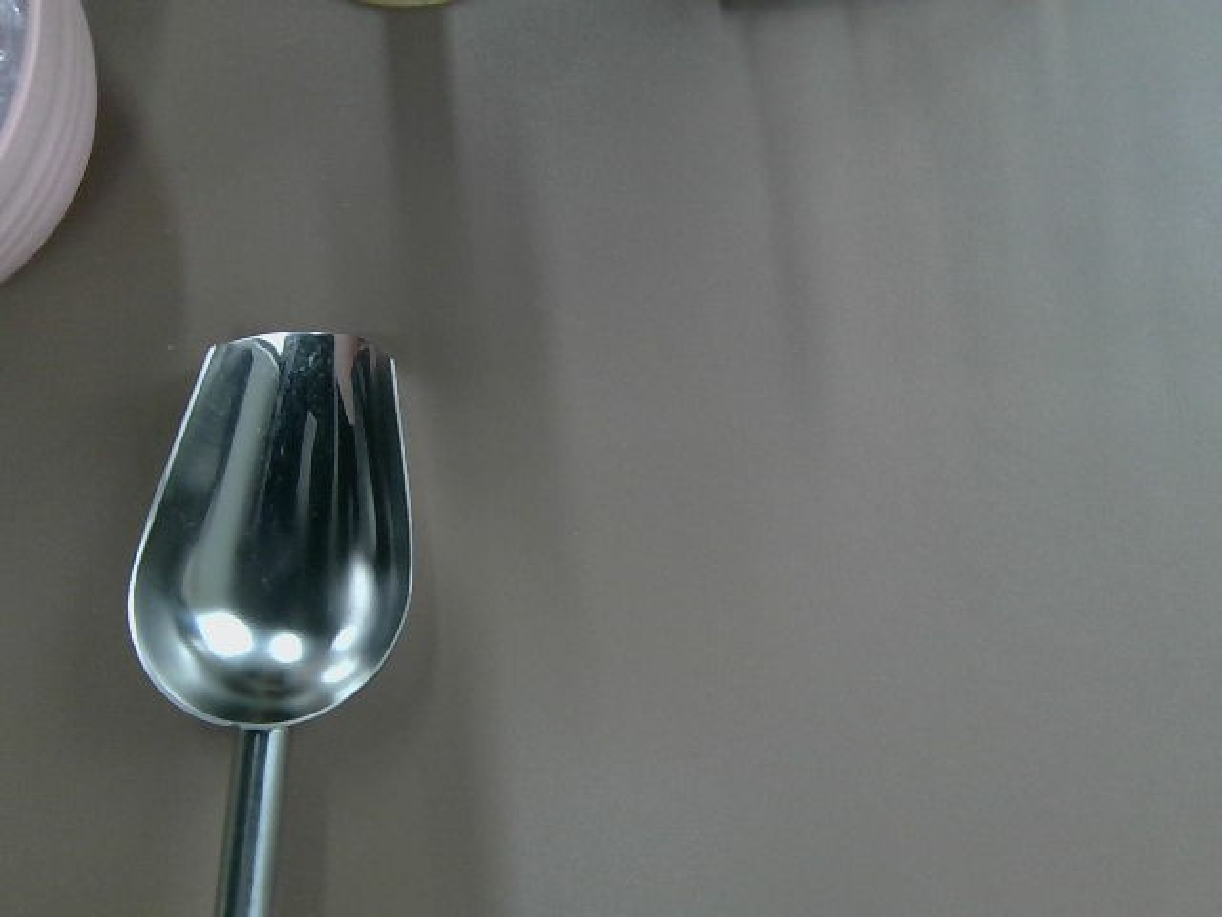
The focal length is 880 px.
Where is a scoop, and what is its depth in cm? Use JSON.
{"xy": [270, 593], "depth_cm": 31.1}
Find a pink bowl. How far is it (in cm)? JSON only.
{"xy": [52, 106], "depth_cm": 27.9}
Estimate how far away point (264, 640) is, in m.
0.309
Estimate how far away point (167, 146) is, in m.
0.360
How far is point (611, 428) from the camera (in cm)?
35.7
